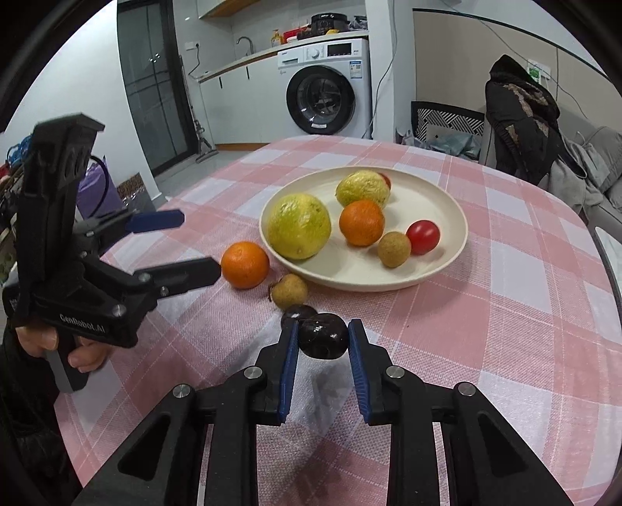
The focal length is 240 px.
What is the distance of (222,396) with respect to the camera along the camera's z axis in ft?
0.205

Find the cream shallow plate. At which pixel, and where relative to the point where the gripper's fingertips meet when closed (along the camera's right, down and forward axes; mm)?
[427,262], offset (88, -42, 58)

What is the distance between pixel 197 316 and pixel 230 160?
2.204 meters

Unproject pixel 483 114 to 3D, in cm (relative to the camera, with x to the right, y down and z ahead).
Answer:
(113.5, -108.4, 111.0)

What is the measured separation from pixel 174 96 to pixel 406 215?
104.56 inches

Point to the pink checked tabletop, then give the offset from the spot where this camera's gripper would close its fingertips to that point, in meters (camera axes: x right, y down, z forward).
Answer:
[486,331], offset (0.120, 0.009, 0.011)

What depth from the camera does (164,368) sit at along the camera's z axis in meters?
0.142

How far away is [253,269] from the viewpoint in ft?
0.579

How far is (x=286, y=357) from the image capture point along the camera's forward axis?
3.49 inches

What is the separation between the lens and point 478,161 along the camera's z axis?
1.266 metres

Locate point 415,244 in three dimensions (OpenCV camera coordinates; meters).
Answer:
(0.078, -0.021, 0.186)

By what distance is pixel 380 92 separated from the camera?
1022mm

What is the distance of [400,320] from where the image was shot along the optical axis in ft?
0.518

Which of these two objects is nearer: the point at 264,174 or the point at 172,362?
the point at 172,362

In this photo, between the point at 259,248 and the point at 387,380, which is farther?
the point at 259,248

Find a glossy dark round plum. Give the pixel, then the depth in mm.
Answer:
(323, 341), 112 mm

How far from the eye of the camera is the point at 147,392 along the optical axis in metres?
0.126

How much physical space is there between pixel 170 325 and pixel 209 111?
269.5 cm

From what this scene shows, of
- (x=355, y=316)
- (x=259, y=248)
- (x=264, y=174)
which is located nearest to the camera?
(x=355, y=316)

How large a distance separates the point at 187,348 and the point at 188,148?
2.669 meters
